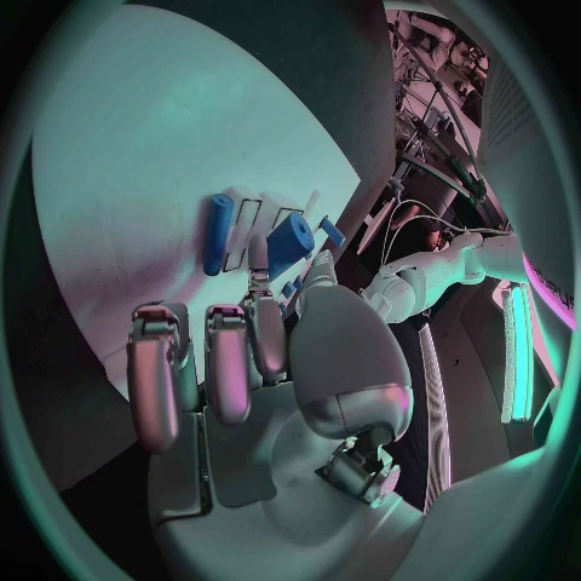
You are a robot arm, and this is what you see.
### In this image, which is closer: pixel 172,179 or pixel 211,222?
Pixel 172,179

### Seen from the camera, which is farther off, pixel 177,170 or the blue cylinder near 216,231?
The blue cylinder near 216,231

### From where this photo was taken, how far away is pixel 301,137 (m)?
0.114 metres

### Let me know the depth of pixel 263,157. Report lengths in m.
0.103 metres

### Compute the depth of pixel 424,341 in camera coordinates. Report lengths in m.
2.152 metres

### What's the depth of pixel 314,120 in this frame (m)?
0.109 metres

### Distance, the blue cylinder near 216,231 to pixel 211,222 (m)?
0.006 metres

